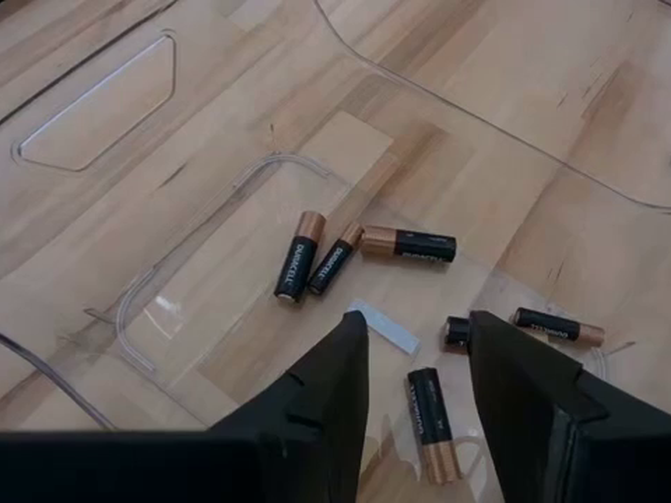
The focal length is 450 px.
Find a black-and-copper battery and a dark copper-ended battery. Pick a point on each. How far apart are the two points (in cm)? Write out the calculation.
Black-and-copper battery: at (302, 249), depth ≈ 23.3 cm
Dark copper-ended battery: at (386, 242), depth ≈ 23.9 cm
Difference in the image plane ≈ 4.3 cm
Depth difference = 23.9 - 23.3 = 0.6 cm
Straight-line distance = √(difference in the image plane² + depth difference²) = √(4.3² + 0.6²) = 4.3 cm
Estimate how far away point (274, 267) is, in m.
0.245
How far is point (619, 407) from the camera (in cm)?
6.1
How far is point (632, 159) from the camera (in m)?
0.289
